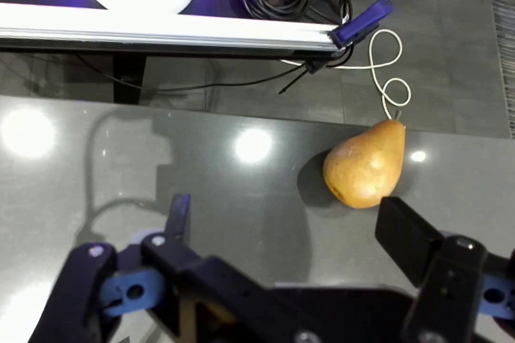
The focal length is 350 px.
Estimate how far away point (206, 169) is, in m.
0.329
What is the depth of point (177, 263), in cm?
10.1
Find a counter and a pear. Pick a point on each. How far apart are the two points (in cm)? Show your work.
Counter: pixel (211, 191), depth ≈ 32.7 cm
Pear: pixel (364, 164), depth ≈ 31.4 cm
Gap across the image ≈ 14.0 cm
Depth gap = 32.7 - 31.4 = 1.3 cm
Straight-line distance = √(gap across the image² + depth gap²) = √(14.0² + 1.3²) = 14.1 cm
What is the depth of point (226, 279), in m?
0.089
